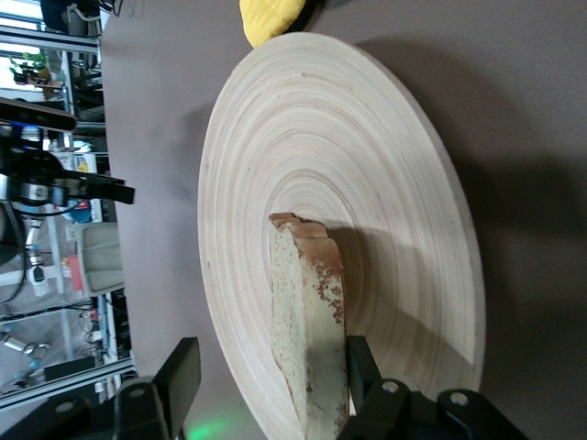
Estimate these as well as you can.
Input: State the lateral offset of the toast at (307, 302) with respect to the gripper tips.
Output: Roughly 16 millimetres to the right for the toast at (307, 302).
Input: Identify whether the plate at (304, 127) is left or right of the gripper in the image.
Output: From what I can see, right.
Input: Suppose you drive the end effector forward by 200 millimetres. Would you still come up short of the plate at (304, 127)?
Output: no
Input: From the camera, how far is the toast at (307, 302)?
Output: Its depth is about 152 millimetres.
Input: Robot, how far up or down in your own frame do you need to shift to line up with the toast at (307, 302)?
Output: Nudge it 26 millimetres up.
